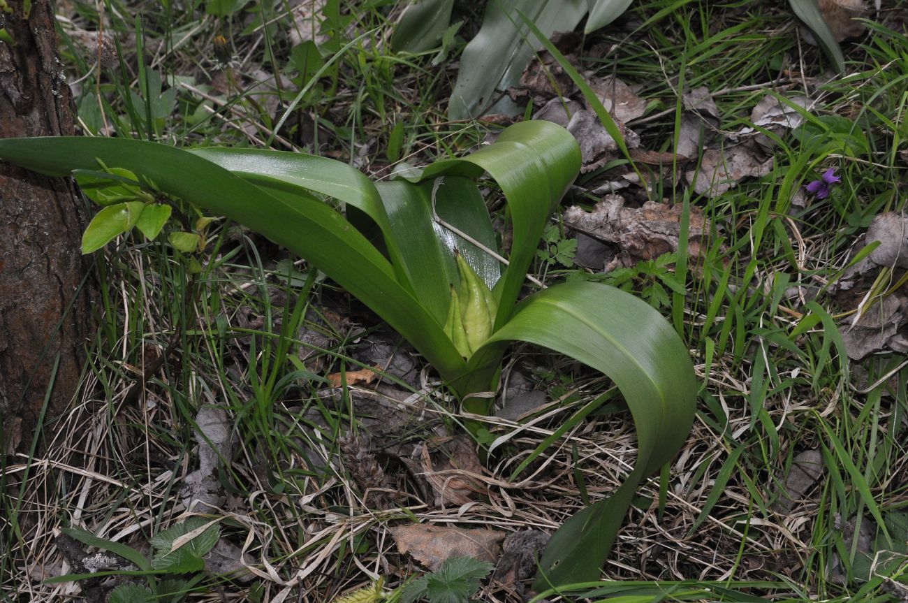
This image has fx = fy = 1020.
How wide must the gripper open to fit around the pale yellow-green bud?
2.2 cm
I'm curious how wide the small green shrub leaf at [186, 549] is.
2.2 cm
